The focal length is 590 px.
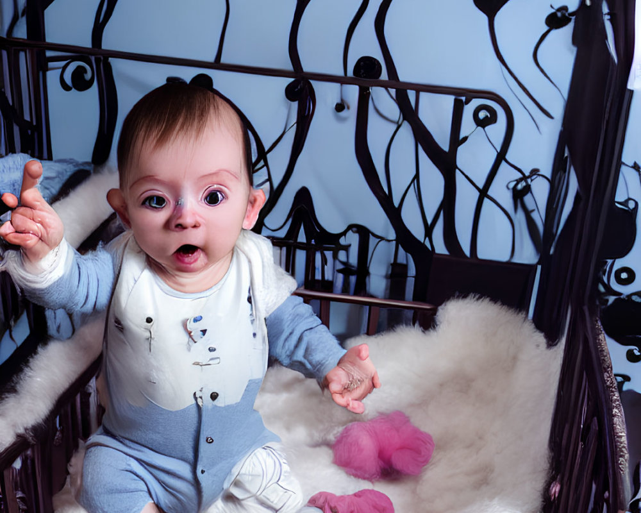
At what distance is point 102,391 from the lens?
67cm

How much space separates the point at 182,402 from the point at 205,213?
8.0 inches

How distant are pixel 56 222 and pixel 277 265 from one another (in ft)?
0.95

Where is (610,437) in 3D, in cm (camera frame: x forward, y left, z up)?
(55, -27, -17)

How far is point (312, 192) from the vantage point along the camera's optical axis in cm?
75

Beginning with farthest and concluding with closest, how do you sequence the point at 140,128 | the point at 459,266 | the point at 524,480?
1. the point at 459,266
2. the point at 524,480
3. the point at 140,128

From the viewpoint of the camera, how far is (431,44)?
69 centimetres

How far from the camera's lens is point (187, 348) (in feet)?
1.97

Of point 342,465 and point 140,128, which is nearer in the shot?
point 140,128

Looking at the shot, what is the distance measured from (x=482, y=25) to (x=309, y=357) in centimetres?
43

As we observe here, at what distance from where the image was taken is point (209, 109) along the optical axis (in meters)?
0.55

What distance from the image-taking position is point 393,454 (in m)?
0.73

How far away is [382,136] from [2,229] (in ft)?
1.44

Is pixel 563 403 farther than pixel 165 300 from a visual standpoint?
Yes

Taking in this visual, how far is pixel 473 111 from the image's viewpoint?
28.6 inches

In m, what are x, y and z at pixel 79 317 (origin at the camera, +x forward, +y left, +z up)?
(0.66, 0.27, -0.07)

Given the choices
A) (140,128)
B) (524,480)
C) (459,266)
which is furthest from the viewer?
(459,266)

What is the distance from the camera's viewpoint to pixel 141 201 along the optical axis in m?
0.55

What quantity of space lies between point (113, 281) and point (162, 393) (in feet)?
0.41

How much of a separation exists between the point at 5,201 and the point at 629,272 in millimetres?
641

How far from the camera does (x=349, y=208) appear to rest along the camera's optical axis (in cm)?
76

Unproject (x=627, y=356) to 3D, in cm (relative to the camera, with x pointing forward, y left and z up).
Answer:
(68, -35, -11)
